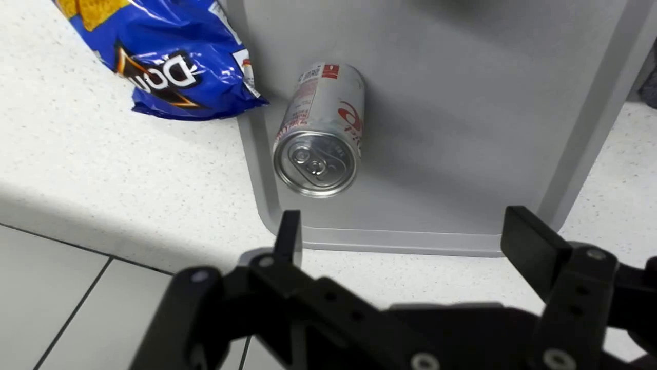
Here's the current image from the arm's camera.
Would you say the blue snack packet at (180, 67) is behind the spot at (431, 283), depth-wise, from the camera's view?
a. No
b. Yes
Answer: a. No
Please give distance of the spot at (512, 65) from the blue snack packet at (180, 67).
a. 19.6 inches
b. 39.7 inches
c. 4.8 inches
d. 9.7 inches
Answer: d. 9.7 inches
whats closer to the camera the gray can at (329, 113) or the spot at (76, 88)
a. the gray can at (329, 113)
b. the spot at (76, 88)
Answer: a. the gray can at (329, 113)
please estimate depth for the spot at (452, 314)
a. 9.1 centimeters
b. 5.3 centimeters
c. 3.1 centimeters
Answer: a. 9.1 centimeters
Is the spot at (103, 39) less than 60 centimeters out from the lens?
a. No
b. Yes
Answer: b. Yes
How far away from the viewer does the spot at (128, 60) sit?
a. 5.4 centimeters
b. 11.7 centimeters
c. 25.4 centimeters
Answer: c. 25.4 centimeters
